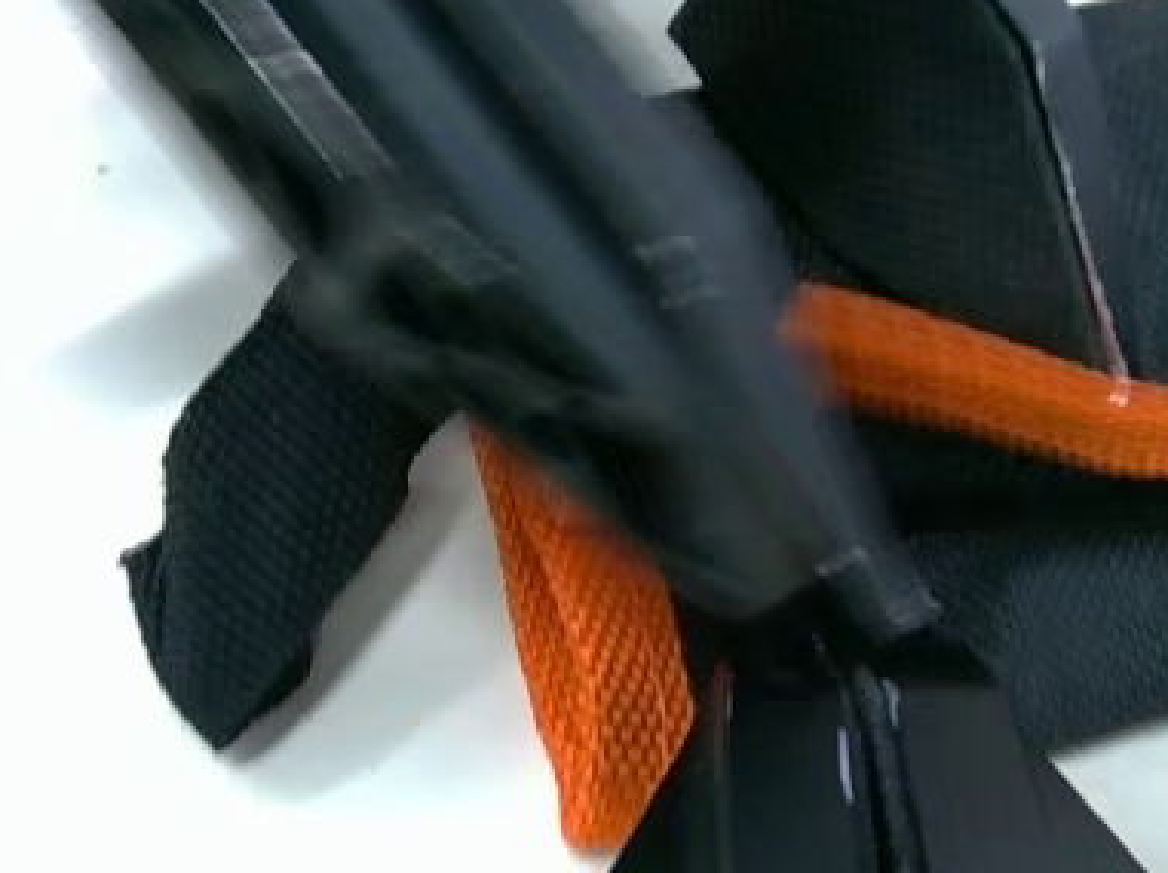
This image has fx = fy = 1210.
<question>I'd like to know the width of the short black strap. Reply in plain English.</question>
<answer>Around 18 millimeters across.</answer>
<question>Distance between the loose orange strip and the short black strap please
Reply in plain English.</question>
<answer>It comes to 30 millimeters.</answer>
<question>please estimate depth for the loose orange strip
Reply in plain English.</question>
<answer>The loose orange strip sits about 100 millimeters away.</answer>
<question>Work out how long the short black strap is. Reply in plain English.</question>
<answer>My estimate is 31 millimeters.</answer>
